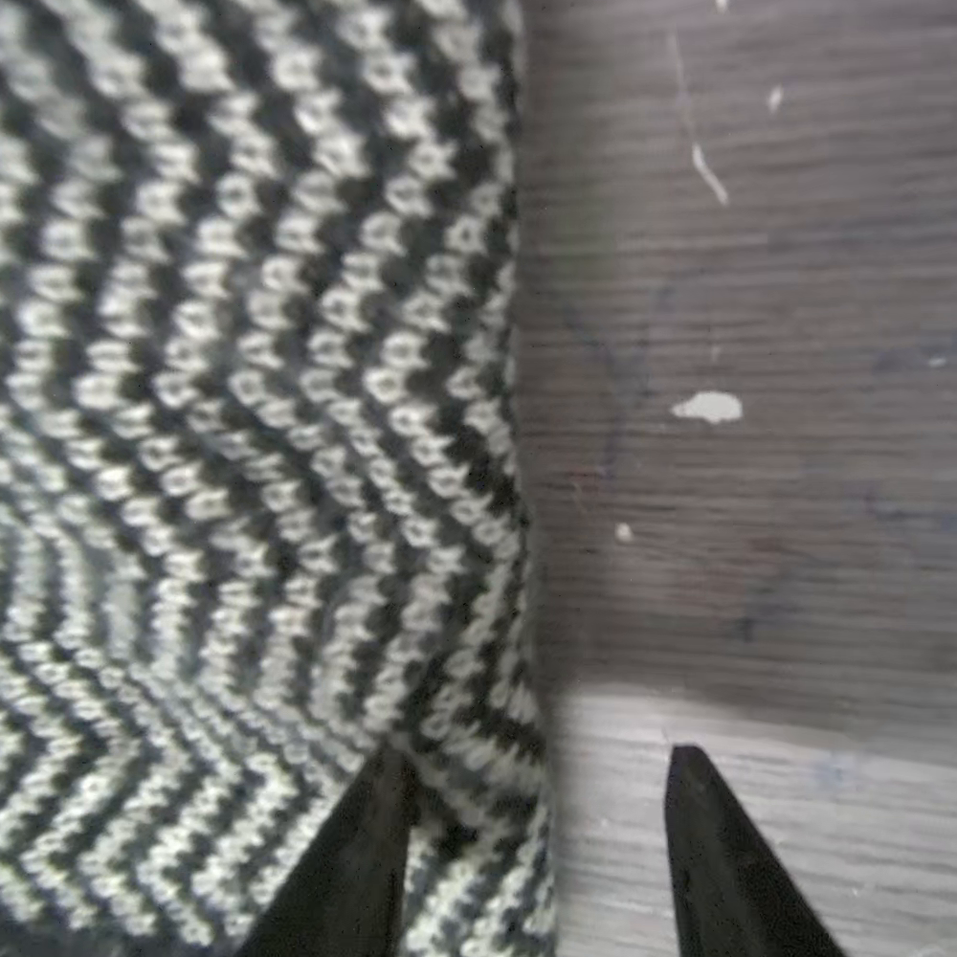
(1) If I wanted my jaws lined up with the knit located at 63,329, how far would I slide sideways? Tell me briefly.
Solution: Around 2.4 inches left.
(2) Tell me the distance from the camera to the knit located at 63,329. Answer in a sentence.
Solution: The camera is 3.0 inches from the knit located at 63,329.
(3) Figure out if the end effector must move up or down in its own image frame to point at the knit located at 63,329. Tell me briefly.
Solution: Should be up.
